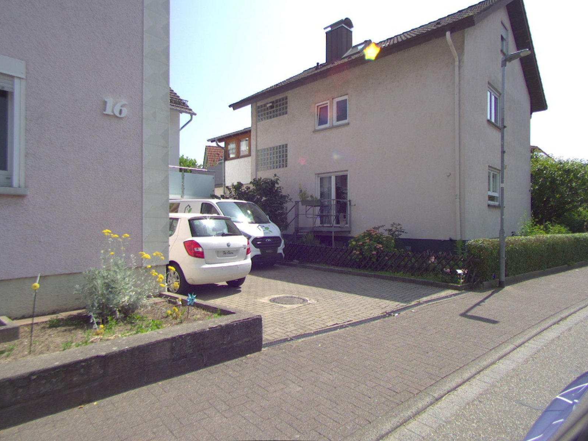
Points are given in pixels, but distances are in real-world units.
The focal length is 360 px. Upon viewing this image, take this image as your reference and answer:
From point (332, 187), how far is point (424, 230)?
3.97m

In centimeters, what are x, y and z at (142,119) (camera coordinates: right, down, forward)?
(-212, -135, 497)

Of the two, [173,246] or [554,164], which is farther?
[554,164]

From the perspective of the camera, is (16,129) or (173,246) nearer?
(16,129)

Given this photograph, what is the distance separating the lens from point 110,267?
435 cm

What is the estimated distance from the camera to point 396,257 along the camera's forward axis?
1128cm

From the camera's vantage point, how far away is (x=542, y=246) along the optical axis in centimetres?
978

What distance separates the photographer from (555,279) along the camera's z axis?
8941mm

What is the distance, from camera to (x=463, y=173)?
10.9 meters

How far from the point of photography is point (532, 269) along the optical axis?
377 inches

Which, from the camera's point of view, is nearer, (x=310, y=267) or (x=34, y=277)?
(x=34, y=277)

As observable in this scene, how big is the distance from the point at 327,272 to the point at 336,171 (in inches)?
211

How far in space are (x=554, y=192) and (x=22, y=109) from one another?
19925 millimetres

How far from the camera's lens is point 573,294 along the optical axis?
24.4ft

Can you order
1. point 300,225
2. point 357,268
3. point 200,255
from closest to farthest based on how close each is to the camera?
point 200,255 < point 357,268 < point 300,225

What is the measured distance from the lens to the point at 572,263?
11123mm

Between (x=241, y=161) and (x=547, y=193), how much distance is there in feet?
48.5

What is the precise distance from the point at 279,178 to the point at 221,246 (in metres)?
9.68

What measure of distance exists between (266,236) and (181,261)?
3661mm

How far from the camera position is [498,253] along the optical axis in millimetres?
8191

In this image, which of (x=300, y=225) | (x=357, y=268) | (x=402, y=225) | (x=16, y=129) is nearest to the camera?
(x=16, y=129)

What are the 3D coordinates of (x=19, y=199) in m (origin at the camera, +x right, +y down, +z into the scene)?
(-3.02, -0.22, 3.86)

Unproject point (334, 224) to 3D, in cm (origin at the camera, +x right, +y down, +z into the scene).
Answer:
(152, 13, 1414)
